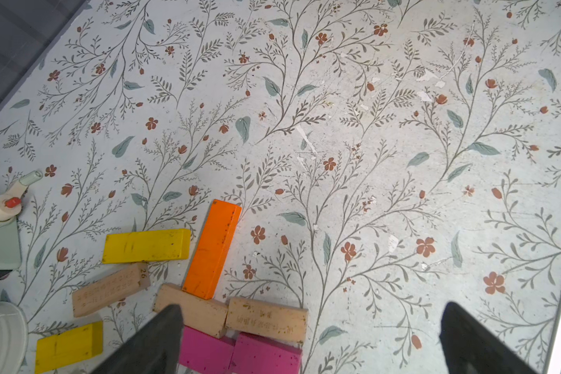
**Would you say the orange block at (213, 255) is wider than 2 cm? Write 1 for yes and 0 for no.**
1

